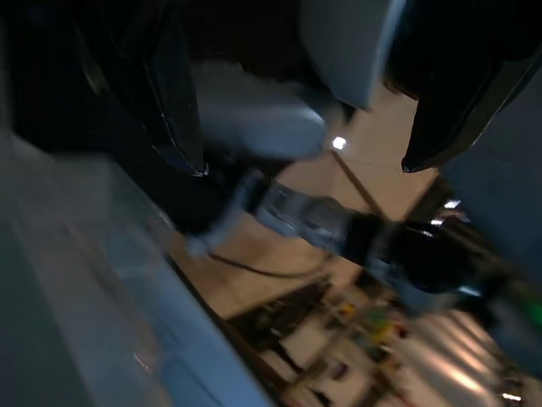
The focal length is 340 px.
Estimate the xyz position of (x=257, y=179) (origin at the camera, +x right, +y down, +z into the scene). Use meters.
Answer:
(-0.016, -0.042, 0.411)

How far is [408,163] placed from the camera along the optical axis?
0.11m

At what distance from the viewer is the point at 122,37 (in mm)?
65

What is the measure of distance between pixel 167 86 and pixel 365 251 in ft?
0.99

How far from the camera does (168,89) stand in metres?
0.08

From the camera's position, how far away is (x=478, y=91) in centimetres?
7.4

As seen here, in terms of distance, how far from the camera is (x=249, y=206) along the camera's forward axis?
0.41 m

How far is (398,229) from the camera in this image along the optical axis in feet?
1.08

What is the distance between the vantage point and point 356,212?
1.219 feet

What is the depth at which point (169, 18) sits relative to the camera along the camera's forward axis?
0.07 m

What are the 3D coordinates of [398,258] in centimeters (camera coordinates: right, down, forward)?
(11.9, 4.1, 31.3)

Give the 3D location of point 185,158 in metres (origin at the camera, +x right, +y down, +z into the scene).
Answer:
(-0.024, -0.016, 0.097)

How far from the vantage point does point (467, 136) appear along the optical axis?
0.08 m

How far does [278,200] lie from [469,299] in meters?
0.21
